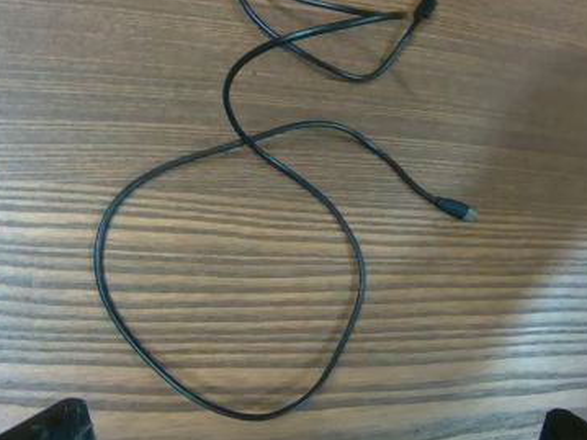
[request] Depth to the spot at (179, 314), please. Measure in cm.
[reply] Approximately 28.5 centimetres
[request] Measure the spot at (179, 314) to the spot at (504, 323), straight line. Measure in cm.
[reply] Approximately 20.5 centimetres
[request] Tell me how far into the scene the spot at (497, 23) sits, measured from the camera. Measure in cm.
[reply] Approximately 37.7 centimetres
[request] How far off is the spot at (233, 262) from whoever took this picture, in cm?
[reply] Approximately 29.7 centimetres
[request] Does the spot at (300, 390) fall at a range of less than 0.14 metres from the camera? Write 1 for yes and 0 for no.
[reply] 0
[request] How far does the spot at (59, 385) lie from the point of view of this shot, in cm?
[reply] Approximately 26.4 centimetres
